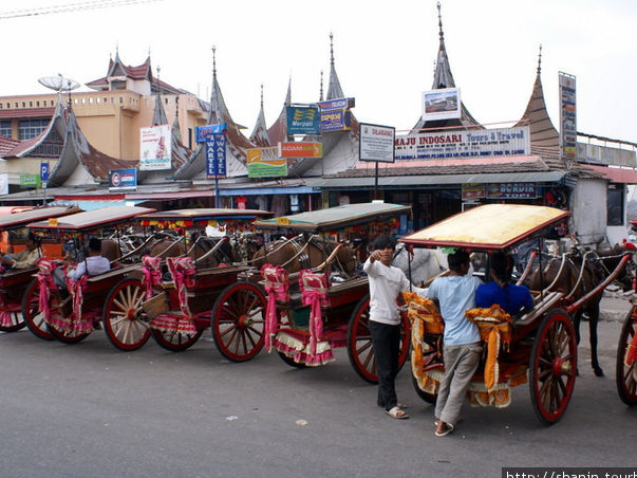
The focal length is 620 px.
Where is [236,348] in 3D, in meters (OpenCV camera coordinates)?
(-1.03, 1.37, 7.79)

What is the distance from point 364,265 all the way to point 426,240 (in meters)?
0.66

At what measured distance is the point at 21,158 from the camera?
2966 cm

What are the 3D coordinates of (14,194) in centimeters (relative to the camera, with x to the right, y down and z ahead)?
(-1392, -205, 2840)

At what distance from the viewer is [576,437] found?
4.86 m

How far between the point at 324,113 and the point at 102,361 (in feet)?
41.8

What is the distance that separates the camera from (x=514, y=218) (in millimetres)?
5354

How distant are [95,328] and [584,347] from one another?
21.5ft

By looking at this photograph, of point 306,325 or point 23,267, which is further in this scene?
point 23,267

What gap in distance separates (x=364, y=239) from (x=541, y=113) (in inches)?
483

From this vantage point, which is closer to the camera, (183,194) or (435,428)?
(435,428)

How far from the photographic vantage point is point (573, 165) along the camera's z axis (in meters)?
15.4

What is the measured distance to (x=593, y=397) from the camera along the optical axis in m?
5.92

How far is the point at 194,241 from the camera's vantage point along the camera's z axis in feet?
29.6

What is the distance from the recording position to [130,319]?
8183mm

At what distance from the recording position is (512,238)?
188 inches

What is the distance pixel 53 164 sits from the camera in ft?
95.7

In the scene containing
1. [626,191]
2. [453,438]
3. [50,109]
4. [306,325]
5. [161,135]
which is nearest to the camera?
[453,438]

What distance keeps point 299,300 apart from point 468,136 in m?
11.0

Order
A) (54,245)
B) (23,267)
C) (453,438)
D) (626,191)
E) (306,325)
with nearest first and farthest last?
(453,438), (306,325), (23,267), (54,245), (626,191)

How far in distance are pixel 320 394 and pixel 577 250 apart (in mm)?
3389

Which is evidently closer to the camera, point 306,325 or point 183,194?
point 306,325

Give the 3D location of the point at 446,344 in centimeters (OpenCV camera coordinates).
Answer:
(102, 84, 496)
